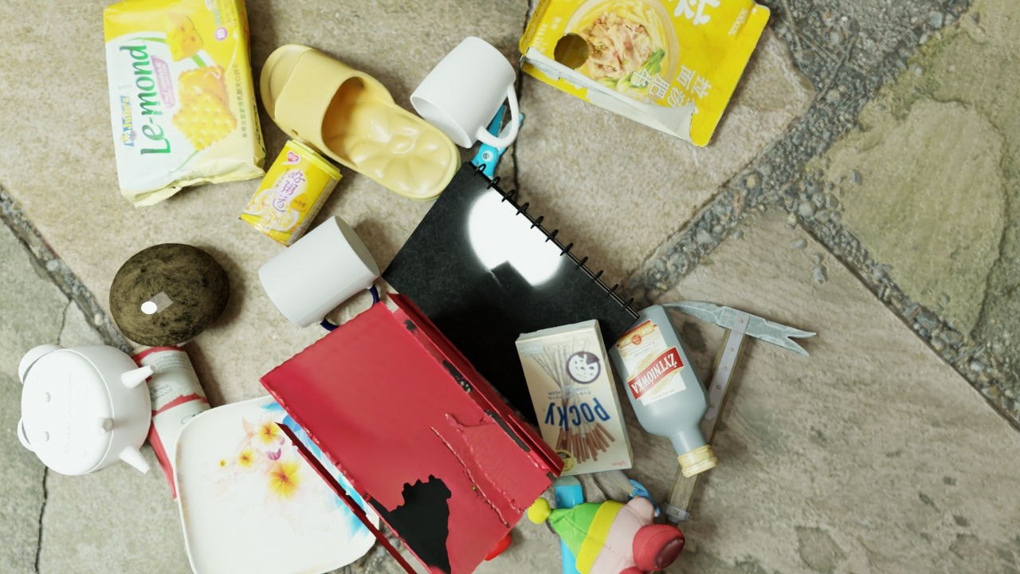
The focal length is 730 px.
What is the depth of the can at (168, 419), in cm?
77.6
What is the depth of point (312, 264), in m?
0.735
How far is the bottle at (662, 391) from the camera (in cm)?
71.4
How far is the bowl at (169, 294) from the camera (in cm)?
77.1
